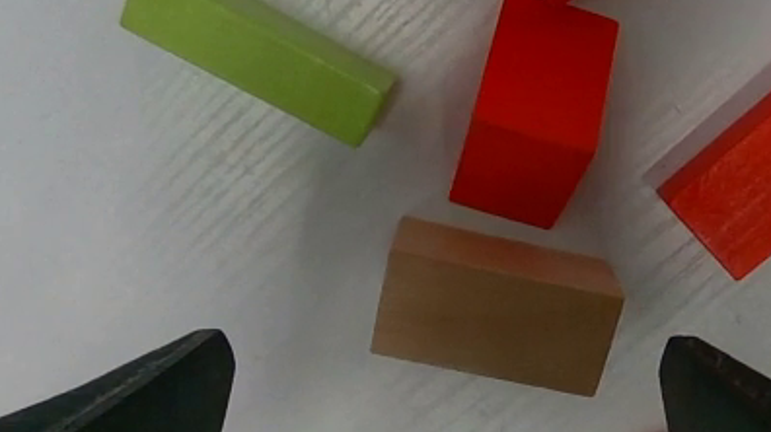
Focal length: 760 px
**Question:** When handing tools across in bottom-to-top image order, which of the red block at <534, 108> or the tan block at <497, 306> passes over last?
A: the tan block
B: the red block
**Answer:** B

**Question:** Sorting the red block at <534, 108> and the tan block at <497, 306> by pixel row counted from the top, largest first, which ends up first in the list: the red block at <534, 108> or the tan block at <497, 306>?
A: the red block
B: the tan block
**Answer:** B

